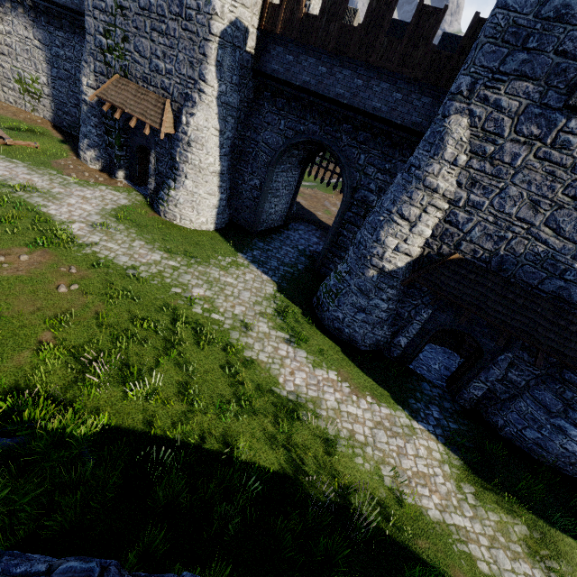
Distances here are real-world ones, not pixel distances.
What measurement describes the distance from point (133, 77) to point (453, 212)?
1747 cm

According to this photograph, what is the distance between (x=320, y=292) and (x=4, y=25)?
28.5 m

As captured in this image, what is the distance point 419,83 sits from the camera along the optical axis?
11.6m

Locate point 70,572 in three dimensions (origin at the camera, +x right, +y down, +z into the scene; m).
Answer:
(-2.12, 2.77, 2.81)

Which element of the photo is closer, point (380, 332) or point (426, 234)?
point (426, 234)

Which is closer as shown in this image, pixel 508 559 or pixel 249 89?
pixel 508 559

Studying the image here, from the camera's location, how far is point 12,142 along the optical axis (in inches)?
685

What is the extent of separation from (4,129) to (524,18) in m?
27.7

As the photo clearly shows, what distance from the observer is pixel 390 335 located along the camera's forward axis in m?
12.9

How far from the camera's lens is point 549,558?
7.89 metres

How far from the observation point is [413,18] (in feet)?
35.6

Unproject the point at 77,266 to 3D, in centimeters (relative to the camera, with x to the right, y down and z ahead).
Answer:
(-831, -87, 1139)

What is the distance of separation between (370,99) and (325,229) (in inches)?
484

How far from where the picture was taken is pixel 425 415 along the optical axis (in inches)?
427

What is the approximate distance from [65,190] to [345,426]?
1827 cm

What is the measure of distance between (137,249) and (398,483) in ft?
45.1

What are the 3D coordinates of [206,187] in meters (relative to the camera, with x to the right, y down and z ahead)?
(-4.57, -5.57, 15.98)

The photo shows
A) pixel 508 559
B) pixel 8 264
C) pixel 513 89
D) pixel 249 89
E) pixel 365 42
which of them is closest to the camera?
pixel 508 559

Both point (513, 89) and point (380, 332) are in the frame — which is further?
point (380, 332)

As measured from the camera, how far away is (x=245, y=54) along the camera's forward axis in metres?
14.2

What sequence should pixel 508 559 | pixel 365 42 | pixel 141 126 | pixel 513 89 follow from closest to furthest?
pixel 508 559 → pixel 513 89 → pixel 365 42 → pixel 141 126

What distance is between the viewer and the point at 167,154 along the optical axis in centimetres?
1620

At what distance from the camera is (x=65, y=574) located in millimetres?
2789
